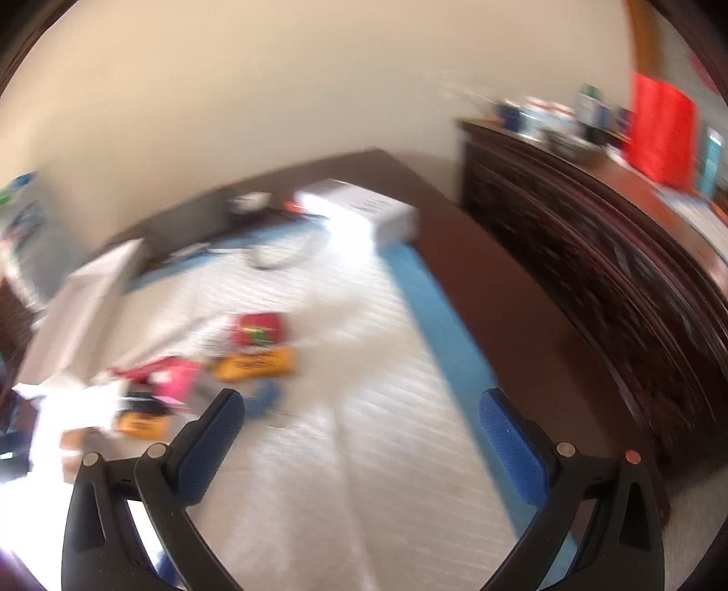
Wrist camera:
how far between the surface at (283, 380) and the surface at (404, 125)
Measure in millimetres. Answer in a sentence. Answer: That's roughly 696 millimeters.
Calculate the distance from the surface at (406, 433) to the surface at (319, 307). Measure in millimetres. Tell me briefly. Answer: Somewhere around 138 millimeters.
I need the actual distance from the surface at (585, 397) to the surface at (431, 428), not the on-screen one. Measure in millimetres. Tell me briefly. Answer: Close to 126 millimeters.
Need depth of the surface at (283, 380) from the camera. Measure in millimetres. Tell me briefly. Answer: 204 millimeters or so.
Is the surface at (538, 343) more than 98 millimeters from where the picture was taken? True or false? Answer: true
How far from the camera would you say the surface at (406, 433) is (millimetres)? Tell me briefly. Answer: Depth: 165 millimeters.
Depth check: is the surface at (404, 125) in front of the surface at (319, 307) from the camera's point of view? True or false? Answer: false
